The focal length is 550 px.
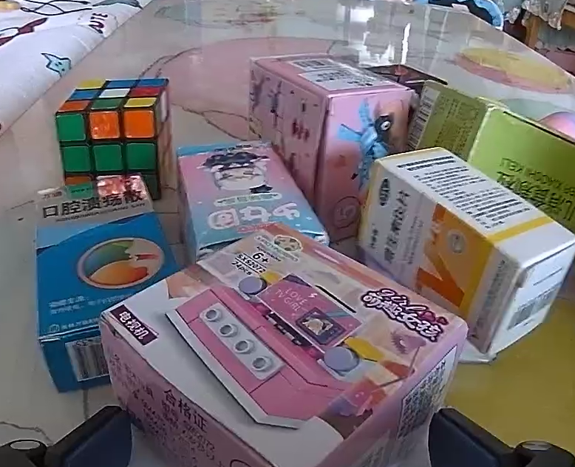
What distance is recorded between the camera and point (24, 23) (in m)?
1.055

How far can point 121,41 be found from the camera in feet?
1.758

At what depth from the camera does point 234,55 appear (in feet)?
1.606

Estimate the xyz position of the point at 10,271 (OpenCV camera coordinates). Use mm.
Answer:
(-111, 13, 202)

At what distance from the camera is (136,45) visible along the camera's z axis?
52.5 centimetres

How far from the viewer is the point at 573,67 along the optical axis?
185.0 cm

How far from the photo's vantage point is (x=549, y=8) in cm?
170.5

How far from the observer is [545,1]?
1.720 metres

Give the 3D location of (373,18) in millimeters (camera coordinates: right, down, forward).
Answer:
(116, -293, 703)

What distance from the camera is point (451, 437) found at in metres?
0.114

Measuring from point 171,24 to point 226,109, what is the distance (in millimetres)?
322

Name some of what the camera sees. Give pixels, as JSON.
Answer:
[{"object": "pink toy box", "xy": [291, 361]}]
